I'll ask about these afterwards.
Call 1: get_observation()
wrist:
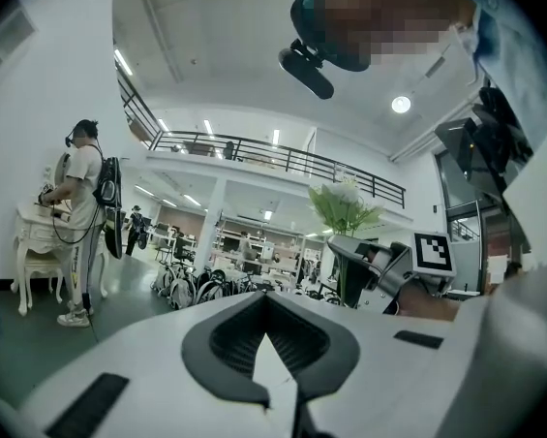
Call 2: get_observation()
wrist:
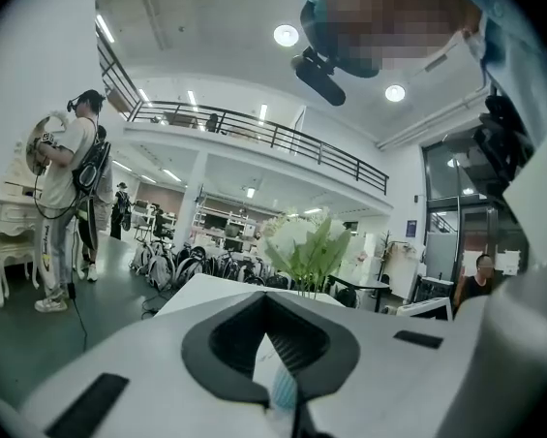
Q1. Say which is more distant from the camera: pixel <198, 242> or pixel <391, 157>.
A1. pixel <391, 157>

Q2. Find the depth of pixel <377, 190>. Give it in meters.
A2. 3.95 metres

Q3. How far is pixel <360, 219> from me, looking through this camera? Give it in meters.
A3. 4.88 metres

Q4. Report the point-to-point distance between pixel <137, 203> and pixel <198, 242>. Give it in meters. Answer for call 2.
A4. 4.33 metres

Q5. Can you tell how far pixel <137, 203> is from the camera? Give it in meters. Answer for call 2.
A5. 4.66 metres

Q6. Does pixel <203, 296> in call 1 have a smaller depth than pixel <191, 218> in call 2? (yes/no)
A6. yes

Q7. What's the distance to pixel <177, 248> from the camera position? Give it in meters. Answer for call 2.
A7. 2.07 metres

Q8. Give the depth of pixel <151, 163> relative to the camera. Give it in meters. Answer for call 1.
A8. 2.98 metres

